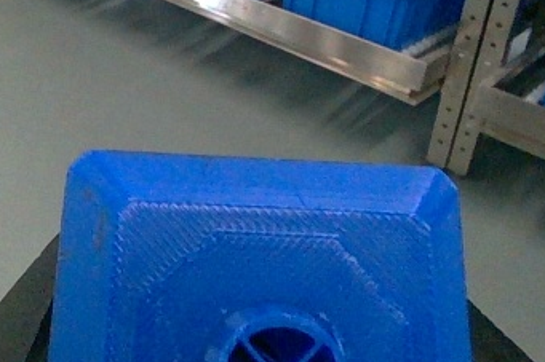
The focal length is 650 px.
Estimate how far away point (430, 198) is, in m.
0.068
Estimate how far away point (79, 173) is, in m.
0.073
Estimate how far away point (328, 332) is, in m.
0.065
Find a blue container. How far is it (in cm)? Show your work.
Location: (222, 278)
Endpoints: (55, 306), (465, 306)
Apparent size = 465 − 55 = 410 px
Real size ≈ 4.4 cm
Depth = focal length × real size / apparent size = 650 × 4.4 / 410 = 7.0 cm
